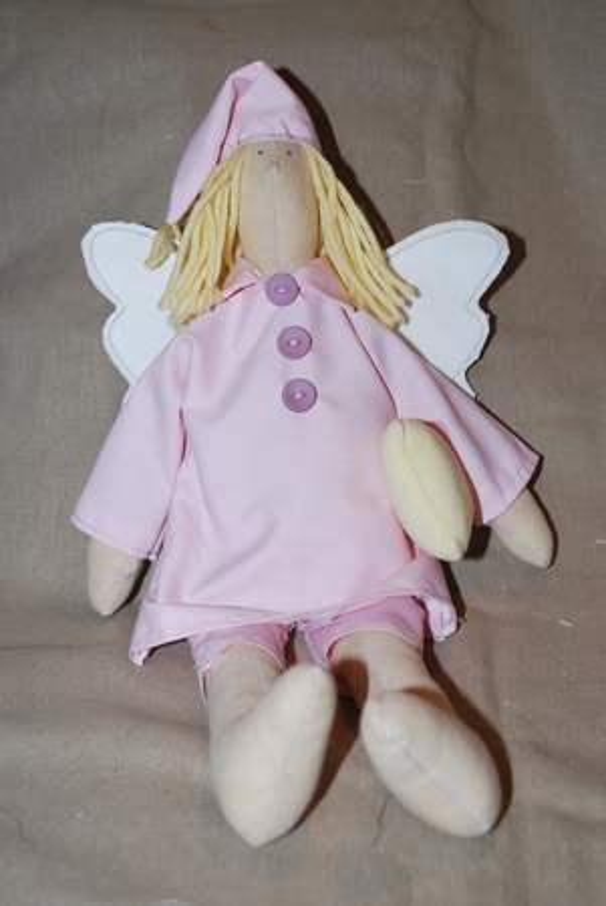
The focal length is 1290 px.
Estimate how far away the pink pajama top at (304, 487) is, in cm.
64.0
